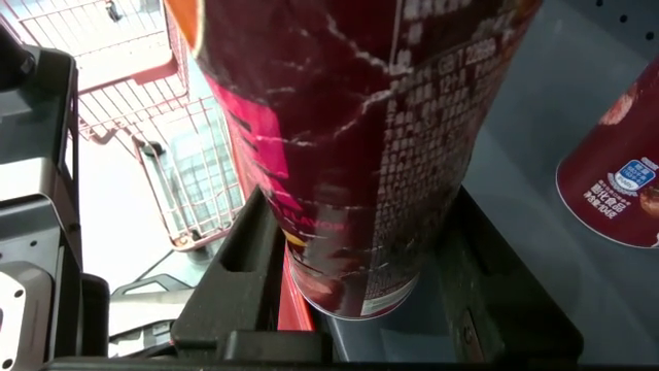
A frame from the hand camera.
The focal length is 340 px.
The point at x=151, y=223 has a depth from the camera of 118.7 centimeters.
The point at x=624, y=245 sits 17.2 centimeters from the camera.
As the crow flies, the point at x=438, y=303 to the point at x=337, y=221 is 11.0 centimeters.
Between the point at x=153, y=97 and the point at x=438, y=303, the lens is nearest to the point at x=438, y=303.
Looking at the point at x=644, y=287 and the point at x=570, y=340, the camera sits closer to the point at x=570, y=340.
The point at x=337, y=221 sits 7.4 centimeters from the camera.
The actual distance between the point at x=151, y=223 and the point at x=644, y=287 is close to 128.5 centimeters.
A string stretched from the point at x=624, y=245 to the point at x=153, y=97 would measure 73.0 centimeters.
